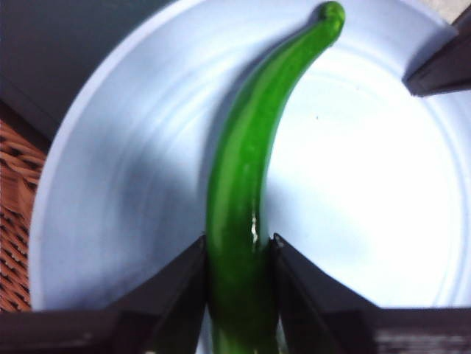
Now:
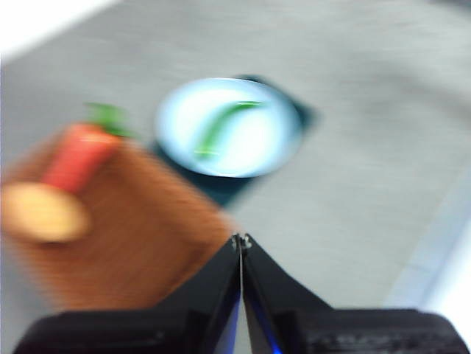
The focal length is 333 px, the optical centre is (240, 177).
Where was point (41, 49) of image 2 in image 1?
out of view
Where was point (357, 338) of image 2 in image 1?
on the gripper
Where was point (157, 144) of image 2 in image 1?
out of view
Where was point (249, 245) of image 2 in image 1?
on the gripper
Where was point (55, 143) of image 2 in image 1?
out of view
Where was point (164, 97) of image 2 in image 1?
out of view
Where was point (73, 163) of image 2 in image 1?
out of view
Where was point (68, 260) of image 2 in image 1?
out of view
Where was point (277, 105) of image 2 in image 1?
out of view
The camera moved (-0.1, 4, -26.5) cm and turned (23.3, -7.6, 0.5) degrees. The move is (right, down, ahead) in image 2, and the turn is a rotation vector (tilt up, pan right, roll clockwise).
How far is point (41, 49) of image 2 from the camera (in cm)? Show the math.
Same point in image 1: out of view, so can't triangulate
Depth by eye ≈ 64.9 cm
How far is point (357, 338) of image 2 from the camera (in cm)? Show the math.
Same point in image 1: it moves with the camera, so can't triangulate
Depth by eye ≈ 5.2 cm
